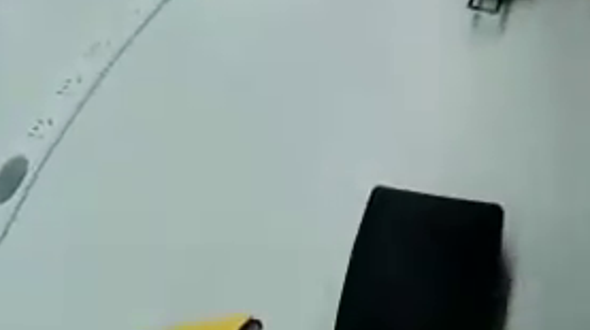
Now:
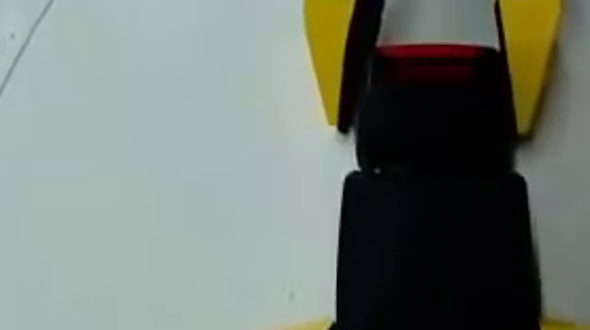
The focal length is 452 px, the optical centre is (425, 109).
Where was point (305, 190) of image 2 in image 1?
[342, 201]
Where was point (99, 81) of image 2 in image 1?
[186, 94]
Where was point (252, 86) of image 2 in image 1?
[314, 117]
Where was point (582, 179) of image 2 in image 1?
[565, 222]
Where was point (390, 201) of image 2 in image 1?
[398, 207]
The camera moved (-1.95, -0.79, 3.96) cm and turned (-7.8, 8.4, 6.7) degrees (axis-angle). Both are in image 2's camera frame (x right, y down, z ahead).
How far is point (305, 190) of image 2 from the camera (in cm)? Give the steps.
In image 1: (342, 201)
Lens distortion: small
With the camera's turn undone = (342, 201) rotated by (7.8, -8.4, -6.7) degrees = (282, 154)
Disparity in y = 154 - 190 = -36 px
Pixels from centre = 154 - 109 = 45 px
Depth = (focal length × move down - pixels from centre × move ahead) / disparity = (452 × (-0.79) - 45 × 3.96) / (-36) = (-357.08 - 178.2) / (-36) = -535.28 / (-36) = 14.9 cm
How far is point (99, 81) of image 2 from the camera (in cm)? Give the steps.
In image 1: (186, 94)
Lens distortion: too large to triangulate
Estimated depth ≈ 17.8 cm
